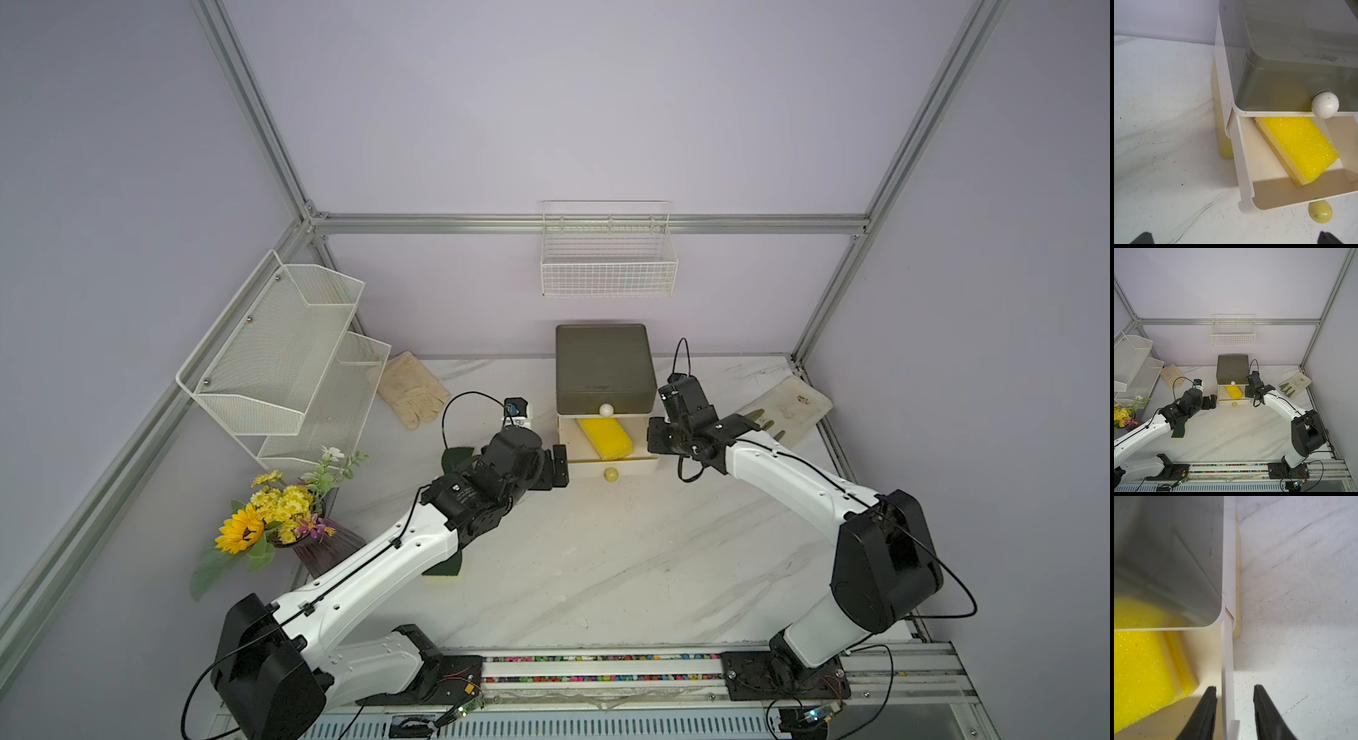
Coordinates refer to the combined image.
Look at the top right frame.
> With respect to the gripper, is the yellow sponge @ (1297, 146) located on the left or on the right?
right
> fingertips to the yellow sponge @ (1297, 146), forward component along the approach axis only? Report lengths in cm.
14.5 centimeters
